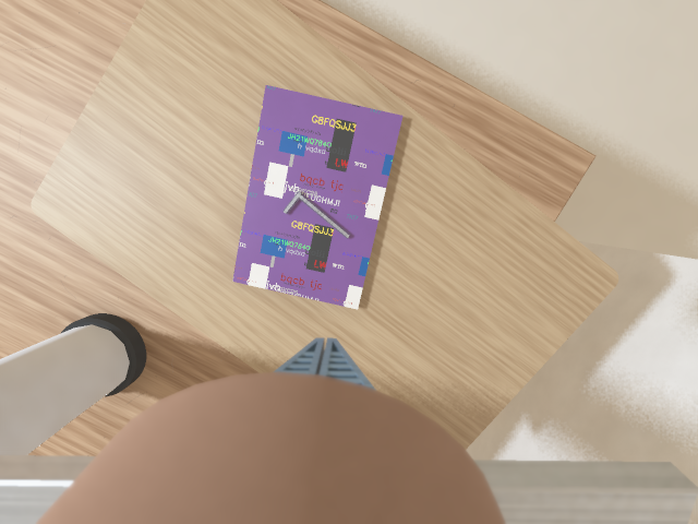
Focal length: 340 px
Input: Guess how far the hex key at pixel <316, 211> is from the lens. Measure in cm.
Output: 33.9 cm
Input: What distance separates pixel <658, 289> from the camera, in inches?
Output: 20.9 in
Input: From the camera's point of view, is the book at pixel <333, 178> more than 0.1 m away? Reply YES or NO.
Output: YES
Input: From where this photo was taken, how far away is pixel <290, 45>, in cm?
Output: 33.0 cm
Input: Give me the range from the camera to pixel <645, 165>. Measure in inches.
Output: 36.1 in
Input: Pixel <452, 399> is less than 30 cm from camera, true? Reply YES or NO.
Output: NO
